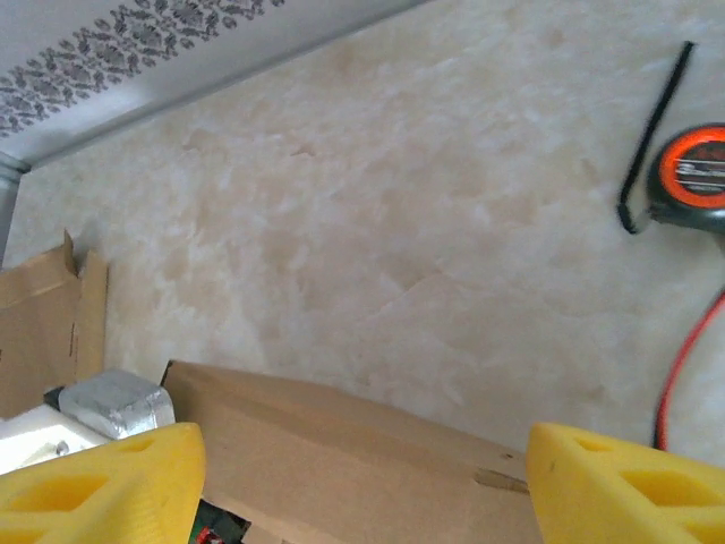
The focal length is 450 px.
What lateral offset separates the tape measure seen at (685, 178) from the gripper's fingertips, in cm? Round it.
right by 18 cm

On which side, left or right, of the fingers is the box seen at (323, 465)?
left

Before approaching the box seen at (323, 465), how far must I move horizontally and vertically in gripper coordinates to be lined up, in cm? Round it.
left by 2 cm, down by 6 cm

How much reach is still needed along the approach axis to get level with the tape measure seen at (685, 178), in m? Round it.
roughly 0.17 m

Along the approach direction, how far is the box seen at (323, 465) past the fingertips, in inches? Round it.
roughly 2 in

